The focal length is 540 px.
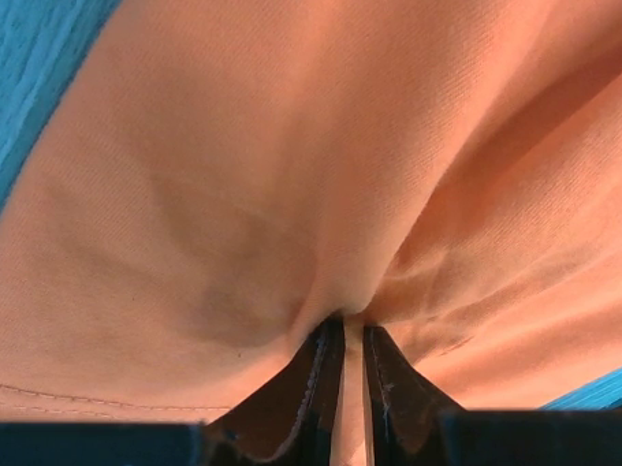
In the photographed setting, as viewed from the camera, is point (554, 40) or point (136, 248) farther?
point (136, 248)

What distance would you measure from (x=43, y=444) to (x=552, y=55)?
9.6 centimetres

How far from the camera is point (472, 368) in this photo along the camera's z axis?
0.549 ft

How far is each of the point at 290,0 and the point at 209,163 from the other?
0.113 feet

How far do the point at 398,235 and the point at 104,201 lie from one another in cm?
5.9

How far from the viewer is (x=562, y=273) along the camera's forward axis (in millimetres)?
128

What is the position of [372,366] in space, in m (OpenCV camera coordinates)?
(0.012, 0.027, 0.104)

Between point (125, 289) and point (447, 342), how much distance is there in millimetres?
86

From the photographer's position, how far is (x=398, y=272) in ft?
0.412

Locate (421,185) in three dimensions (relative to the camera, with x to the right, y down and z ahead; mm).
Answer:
(22, -9, 104)

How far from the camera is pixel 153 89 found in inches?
3.66

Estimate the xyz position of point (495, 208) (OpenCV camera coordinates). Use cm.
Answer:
(3.9, -0.5, 11.2)

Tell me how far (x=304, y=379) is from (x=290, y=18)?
0.061 metres

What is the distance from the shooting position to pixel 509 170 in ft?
0.359

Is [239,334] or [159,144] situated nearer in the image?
[159,144]

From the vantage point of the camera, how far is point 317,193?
0.111 meters

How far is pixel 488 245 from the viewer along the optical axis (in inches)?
4.56

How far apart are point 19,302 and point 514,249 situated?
110mm

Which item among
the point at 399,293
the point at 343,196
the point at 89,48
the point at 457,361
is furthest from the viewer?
the point at 457,361

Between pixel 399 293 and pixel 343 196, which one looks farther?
pixel 399 293

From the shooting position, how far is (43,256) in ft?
0.378

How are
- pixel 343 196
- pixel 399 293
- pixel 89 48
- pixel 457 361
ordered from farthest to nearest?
pixel 457 361 → pixel 399 293 → pixel 343 196 → pixel 89 48

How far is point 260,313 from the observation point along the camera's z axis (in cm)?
13.8
